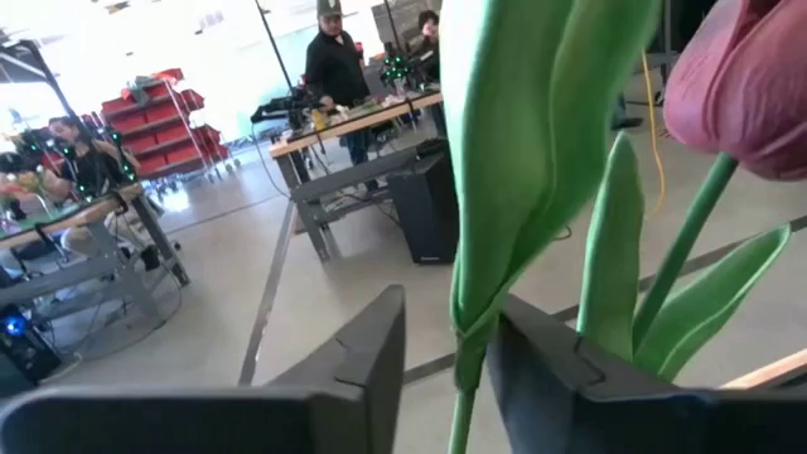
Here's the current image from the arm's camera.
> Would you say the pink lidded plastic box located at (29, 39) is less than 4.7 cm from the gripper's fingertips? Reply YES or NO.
not in this picture
> Where in the image can you see the dark red tulip?
(744, 88)
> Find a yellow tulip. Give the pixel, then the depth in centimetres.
can't see any yellow tulip
